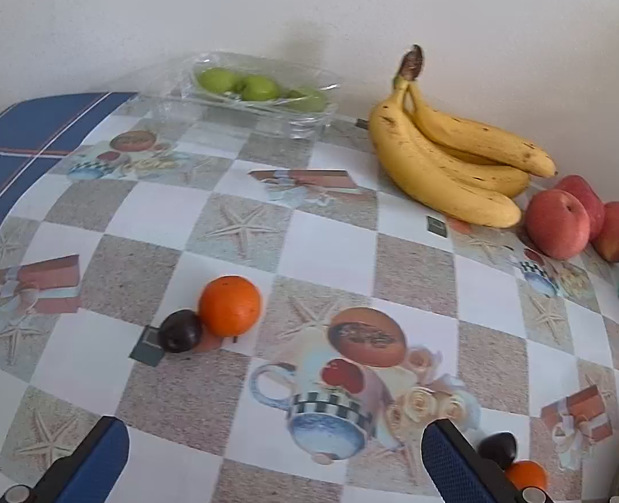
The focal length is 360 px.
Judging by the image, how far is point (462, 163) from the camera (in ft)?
1.07

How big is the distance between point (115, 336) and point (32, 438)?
85mm

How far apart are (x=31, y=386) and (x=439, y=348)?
26.8 centimetres

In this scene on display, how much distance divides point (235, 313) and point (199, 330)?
0.02 m

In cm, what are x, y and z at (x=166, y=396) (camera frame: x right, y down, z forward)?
(-8.0, 7.9, 17.3)

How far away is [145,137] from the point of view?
1.089 feet

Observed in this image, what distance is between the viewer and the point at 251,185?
0.29 metres

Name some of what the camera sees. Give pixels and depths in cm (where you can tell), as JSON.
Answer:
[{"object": "clear tray", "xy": [261, 91]}, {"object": "checked worktop", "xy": [174, 233], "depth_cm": 24.5}, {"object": "dark plum", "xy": [180, 331], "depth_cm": 17.9}]

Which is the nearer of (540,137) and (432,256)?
(432,256)

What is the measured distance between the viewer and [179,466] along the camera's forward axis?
5.86 inches

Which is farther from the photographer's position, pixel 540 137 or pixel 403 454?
pixel 540 137

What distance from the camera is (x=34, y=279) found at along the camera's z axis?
204 mm

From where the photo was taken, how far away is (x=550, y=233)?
293mm

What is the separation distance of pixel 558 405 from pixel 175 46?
1.783ft

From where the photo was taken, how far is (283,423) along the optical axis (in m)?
0.17

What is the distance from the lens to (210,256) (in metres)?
0.24

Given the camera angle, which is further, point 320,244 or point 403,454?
point 320,244

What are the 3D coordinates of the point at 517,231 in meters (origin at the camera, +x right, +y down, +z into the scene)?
(0.222, -0.031, 0.333)
